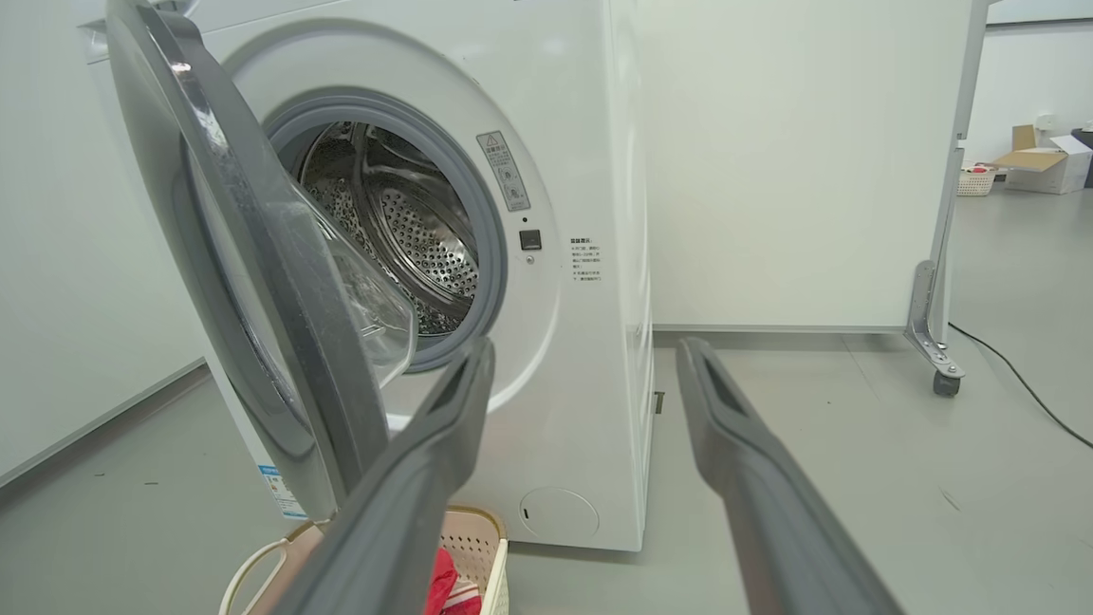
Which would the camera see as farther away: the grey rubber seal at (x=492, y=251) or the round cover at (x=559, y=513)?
round cover
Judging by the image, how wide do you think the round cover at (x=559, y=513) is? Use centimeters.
9.7
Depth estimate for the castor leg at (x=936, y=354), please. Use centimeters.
84.1
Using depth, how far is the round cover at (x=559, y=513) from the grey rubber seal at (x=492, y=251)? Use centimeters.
33.2
